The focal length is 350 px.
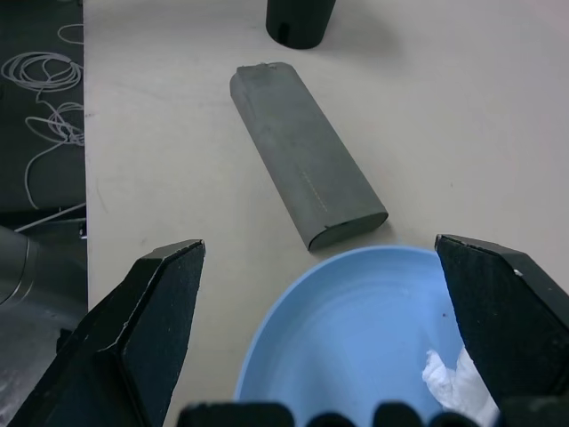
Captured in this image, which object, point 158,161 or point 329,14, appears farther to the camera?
point 329,14

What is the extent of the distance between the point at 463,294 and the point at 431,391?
11.4cm

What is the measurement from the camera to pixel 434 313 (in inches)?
7.93

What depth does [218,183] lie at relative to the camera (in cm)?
23.7

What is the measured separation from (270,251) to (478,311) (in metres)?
0.145

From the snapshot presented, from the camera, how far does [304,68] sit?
31.7cm

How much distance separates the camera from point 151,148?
0.799ft

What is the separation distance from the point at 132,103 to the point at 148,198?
0.289 ft

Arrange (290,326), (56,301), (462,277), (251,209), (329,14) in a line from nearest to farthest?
(462,277) → (290,326) → (251,209) → (329,14) → (56,301)

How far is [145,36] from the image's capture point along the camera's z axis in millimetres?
305

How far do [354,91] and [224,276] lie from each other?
20.5 cm

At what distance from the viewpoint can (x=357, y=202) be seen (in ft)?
0.703

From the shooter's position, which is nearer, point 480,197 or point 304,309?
point 304,309

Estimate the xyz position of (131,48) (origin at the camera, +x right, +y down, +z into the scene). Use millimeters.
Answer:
(-129, -138, 295)

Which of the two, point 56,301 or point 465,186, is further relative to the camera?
point 56,301

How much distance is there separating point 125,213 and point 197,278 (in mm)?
137

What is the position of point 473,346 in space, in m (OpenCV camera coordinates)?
(0.046, 0.033, 0.083)

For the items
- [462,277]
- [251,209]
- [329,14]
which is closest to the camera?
[462,277]

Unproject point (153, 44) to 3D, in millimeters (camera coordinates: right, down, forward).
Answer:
(-113, -145, 302)

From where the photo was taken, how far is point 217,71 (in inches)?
11.71

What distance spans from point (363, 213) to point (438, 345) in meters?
0.084

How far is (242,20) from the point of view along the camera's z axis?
34.0cm

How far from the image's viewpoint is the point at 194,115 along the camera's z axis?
0.267 m
